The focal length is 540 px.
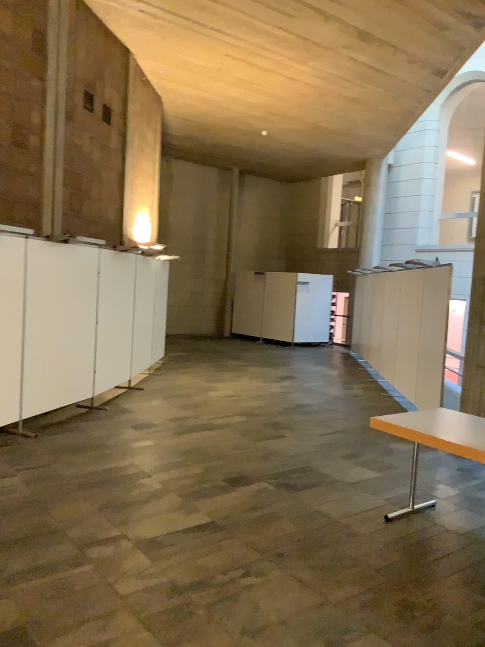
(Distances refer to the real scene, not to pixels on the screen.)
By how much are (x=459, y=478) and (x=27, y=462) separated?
3.67 meters

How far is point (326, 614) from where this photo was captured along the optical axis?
105 inches

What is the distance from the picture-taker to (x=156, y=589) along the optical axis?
280 cm

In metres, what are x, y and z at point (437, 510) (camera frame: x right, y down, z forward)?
(1.46, 1.45, 4.00)

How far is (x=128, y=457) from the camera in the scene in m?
4.72

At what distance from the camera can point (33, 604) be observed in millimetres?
2605

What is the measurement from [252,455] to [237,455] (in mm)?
141

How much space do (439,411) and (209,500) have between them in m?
1.87

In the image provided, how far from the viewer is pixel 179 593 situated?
2.77 m

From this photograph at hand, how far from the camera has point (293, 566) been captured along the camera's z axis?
3102mm

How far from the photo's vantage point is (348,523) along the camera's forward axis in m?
3.69

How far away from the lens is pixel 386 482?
443cm

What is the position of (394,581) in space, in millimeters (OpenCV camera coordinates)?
(855, 1484, 3004)

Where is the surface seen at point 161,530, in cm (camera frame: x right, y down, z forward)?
(-51, 137, 344)

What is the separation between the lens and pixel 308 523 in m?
3.65
